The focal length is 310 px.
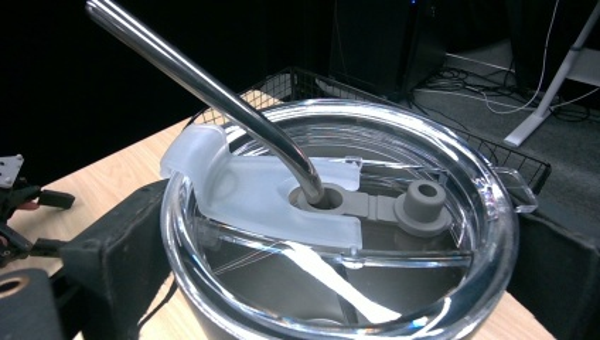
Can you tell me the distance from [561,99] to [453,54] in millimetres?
688

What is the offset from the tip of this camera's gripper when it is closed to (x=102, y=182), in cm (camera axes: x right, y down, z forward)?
(-33.7, 1.4, 39.8)

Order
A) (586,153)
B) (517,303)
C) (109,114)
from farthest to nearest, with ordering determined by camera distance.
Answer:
(586,153)
(109,114)
(517,303)

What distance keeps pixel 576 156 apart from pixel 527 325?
1.552 m

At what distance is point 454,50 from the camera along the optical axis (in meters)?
2.048

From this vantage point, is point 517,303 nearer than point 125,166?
Yes

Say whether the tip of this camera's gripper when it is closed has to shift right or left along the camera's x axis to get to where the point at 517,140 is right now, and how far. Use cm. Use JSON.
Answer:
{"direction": "right", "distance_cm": 104.5}

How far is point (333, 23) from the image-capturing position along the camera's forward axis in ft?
5.328

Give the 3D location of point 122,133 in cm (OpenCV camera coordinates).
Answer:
(-63.7, -12.9, 110.2)

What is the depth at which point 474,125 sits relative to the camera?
162.5cm

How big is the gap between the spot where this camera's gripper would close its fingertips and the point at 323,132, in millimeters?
25

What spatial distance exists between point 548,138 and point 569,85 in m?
0.333

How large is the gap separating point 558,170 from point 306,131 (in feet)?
5.562

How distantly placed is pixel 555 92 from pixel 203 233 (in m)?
1.985

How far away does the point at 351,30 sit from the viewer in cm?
157.8

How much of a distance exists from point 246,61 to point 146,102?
1.867 feet

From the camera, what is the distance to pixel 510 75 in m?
1.888

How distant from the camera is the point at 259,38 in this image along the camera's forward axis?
1510 mm

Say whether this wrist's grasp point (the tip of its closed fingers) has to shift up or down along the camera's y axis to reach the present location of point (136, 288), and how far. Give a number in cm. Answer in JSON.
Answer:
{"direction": "down", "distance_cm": 1.9}

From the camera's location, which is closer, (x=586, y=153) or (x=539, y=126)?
(x=586, y=153)

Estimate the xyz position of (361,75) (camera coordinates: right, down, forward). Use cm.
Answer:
(34.4, -52.1, 170.6)

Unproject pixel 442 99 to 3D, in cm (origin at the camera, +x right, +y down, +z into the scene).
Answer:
(85.2, -41.6, 182.9)

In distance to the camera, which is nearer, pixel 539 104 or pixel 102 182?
pixel 102 182

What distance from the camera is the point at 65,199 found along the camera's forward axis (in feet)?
1.495

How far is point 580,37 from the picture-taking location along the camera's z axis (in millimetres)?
1343

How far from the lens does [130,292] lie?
0.064 m

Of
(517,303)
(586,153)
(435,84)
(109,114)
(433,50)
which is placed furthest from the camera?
(435,84)
